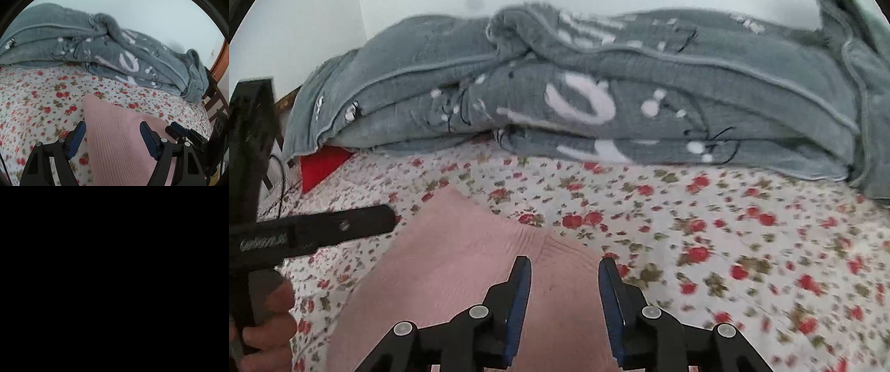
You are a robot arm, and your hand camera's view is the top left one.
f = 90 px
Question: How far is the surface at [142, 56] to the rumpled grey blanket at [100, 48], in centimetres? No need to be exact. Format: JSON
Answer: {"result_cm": 17}

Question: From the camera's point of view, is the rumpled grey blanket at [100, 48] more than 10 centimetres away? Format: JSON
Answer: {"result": true}

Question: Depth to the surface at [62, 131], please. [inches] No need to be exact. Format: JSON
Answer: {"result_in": 6}

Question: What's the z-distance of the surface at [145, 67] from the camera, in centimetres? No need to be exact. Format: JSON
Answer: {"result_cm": 33}

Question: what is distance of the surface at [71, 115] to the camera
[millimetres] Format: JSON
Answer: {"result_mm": 197}

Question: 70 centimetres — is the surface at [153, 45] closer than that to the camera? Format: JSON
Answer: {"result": true}

